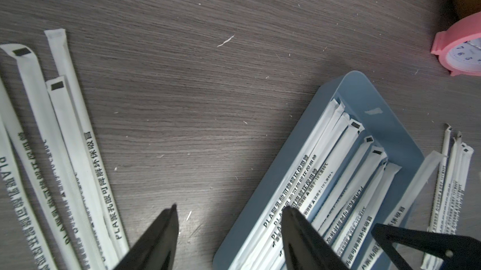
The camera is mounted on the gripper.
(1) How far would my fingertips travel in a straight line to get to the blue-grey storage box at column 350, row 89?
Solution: 0.219m
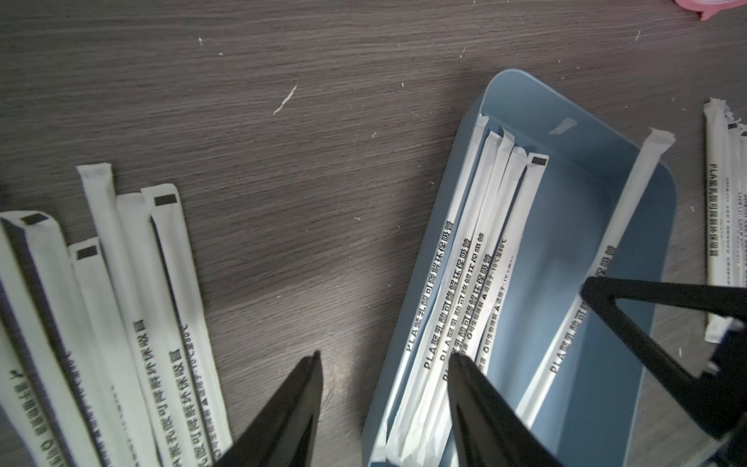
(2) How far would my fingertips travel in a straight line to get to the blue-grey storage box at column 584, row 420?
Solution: 0.218m
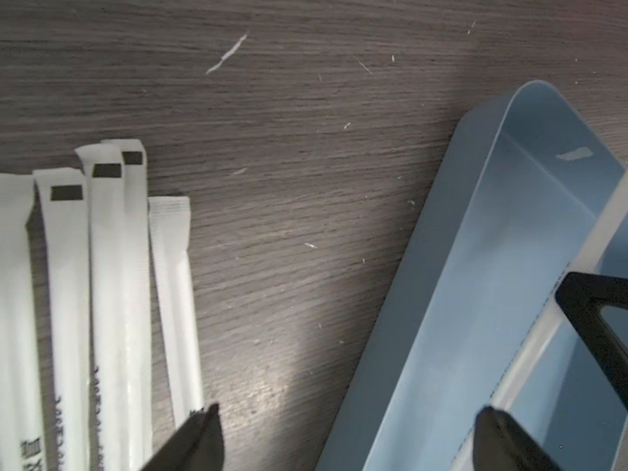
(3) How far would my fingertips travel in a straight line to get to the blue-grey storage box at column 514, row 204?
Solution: 0.190m
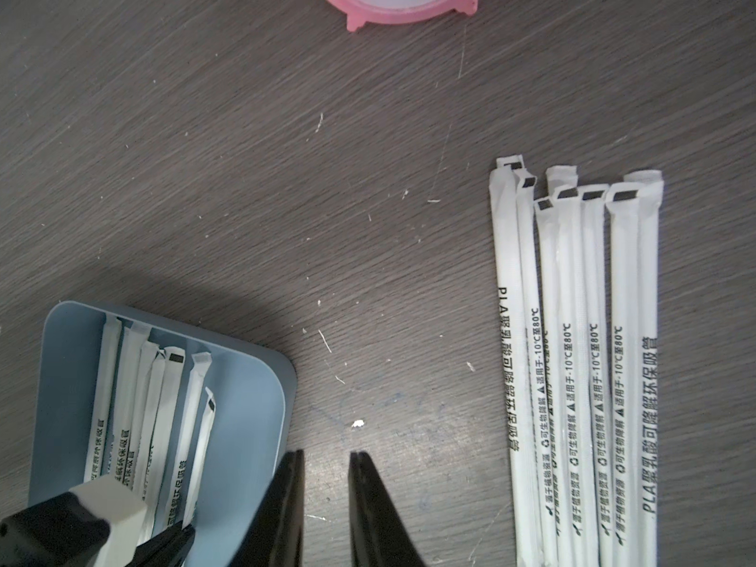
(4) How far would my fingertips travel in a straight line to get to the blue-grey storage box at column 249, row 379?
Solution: 0.150m
